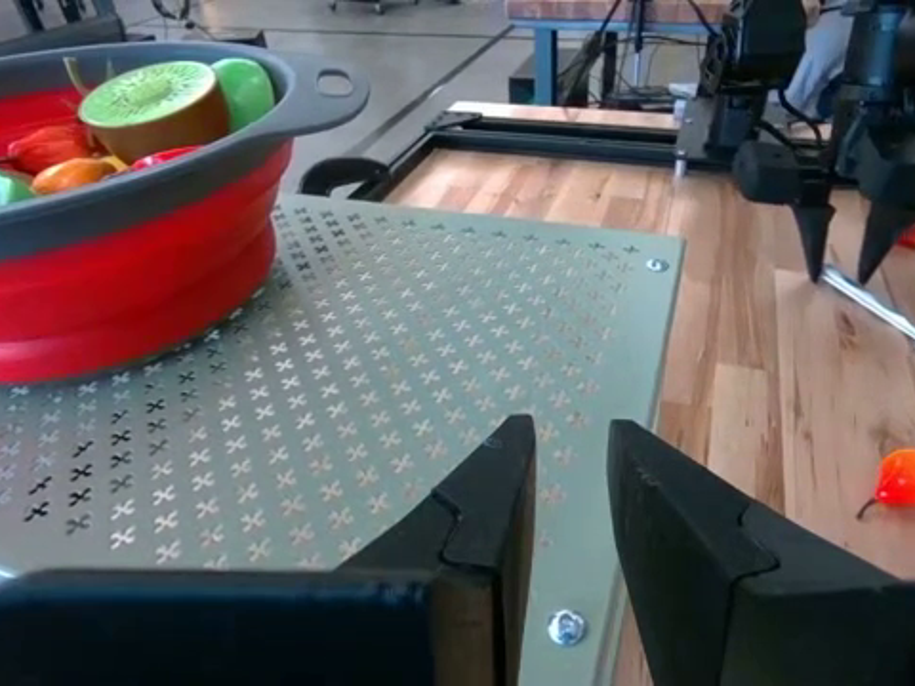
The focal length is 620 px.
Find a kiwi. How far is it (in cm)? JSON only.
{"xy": [155, 111], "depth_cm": 22.4}
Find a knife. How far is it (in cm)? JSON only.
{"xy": [849, 288], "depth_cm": 51.4}
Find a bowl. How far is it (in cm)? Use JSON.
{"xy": [61, 284], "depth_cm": 18.0}
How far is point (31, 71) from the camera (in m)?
0.28
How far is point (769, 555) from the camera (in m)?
0.06
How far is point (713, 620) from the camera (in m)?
0.06
